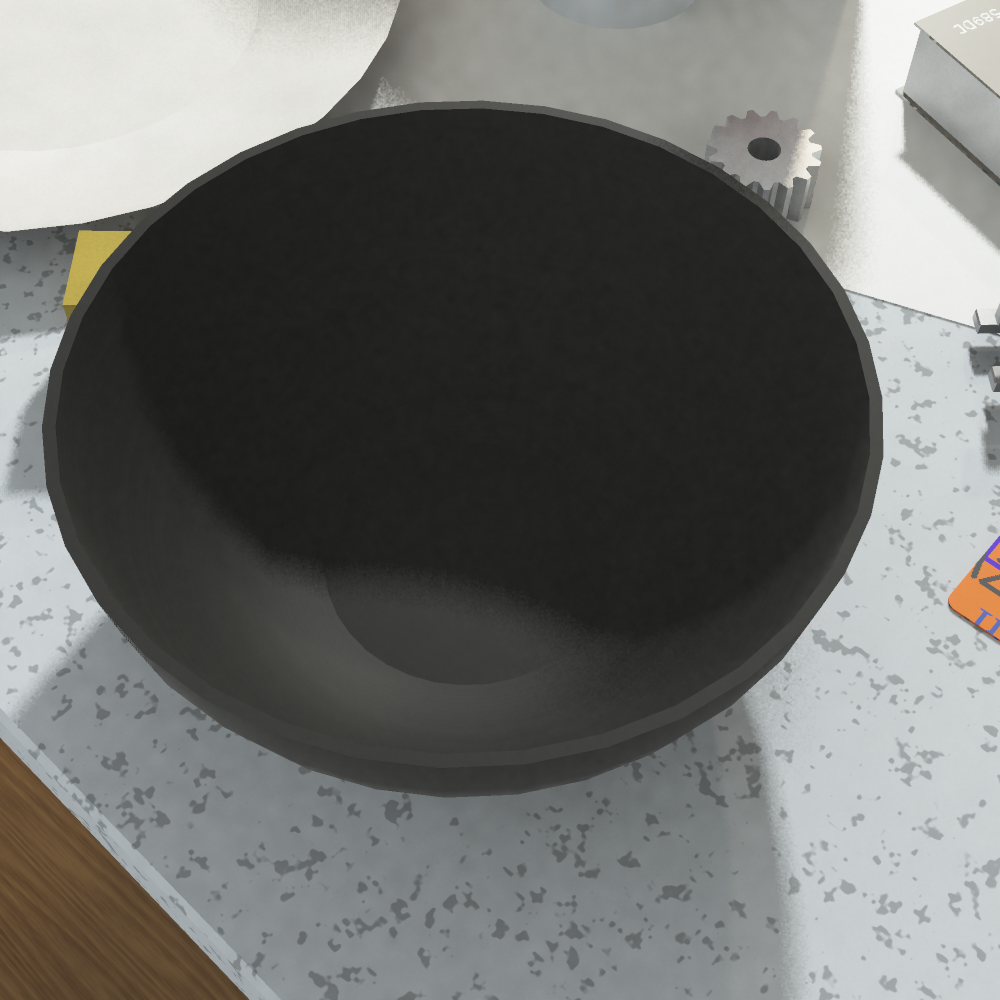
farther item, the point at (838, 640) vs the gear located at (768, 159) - the gear located at (768, 159)
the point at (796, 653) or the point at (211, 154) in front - the point at (796, 653)
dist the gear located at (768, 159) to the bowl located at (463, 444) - 14 centimeters
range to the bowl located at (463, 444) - 44 centimeters
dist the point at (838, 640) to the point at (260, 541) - 15 centimeters
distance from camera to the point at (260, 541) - 41 centimeters
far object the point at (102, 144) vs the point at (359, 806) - the point at (102, 144)
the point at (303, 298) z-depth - 42 centimeters
